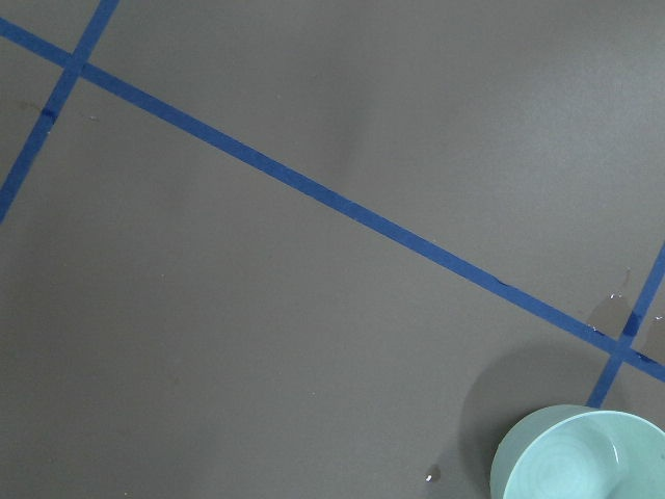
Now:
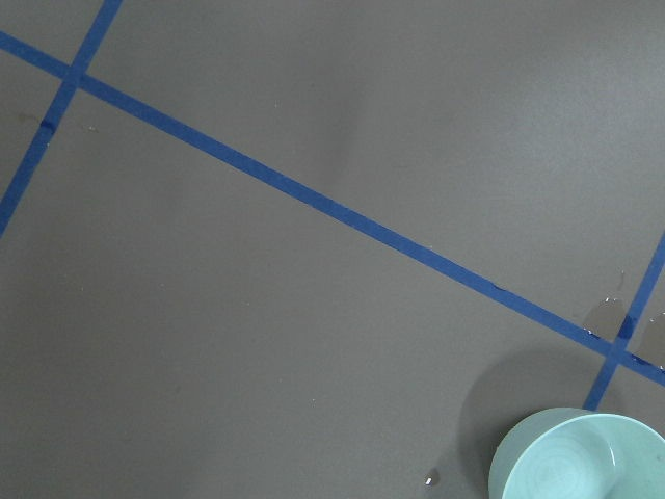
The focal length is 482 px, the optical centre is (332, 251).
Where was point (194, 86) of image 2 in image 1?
[197, 76]
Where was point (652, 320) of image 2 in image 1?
[657, 318]
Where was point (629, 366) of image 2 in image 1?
[634, 364]
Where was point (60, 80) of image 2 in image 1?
[62, 68]
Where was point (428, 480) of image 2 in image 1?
[429, 477]
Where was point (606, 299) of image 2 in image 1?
[611, 296]
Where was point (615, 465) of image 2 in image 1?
[619, 463]
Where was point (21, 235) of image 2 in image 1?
[20, 224]
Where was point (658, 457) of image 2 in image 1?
[662, 456]
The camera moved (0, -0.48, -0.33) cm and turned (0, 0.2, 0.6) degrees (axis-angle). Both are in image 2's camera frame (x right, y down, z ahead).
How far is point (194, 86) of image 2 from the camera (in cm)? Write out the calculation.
In image 1: (197, 76)
Lens distortion: small
With the camera's turn undone = (197, 76) rotated by (0, -0.2, -0.6) degrees = (193, 77)
Disparity in y = 77 - 86 = -9 px, too small to triangulate
Estimated depth ~ 31.1 cm
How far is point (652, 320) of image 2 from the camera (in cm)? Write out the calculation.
In image 1: (657, 318)
Lens distortion: small
With the camera's turn undone = (657, 318) rotated by (0, -0.2, -0.6) degrees = (655, 314)
Disparity in y = 314 - 320 = -6 px, too small to triangulate
Estimated depth ~ 33.3 cm
